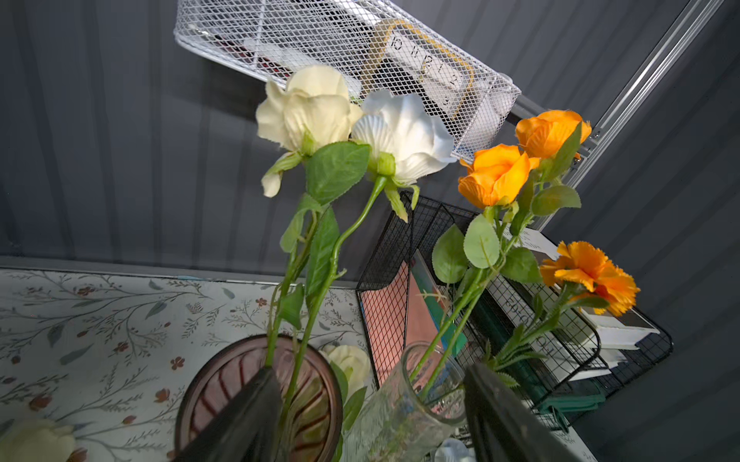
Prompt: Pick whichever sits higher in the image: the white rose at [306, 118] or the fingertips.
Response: the white rose at [306, 118]

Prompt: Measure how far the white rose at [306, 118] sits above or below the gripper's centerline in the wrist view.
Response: up by 3 inches

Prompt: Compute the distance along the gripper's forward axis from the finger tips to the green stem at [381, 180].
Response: 5 inches

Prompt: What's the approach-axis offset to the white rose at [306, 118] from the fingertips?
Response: 5 inches

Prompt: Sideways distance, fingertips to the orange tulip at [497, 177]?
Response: right by 5 inches

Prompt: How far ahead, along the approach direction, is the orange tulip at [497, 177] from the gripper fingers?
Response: 7 inches

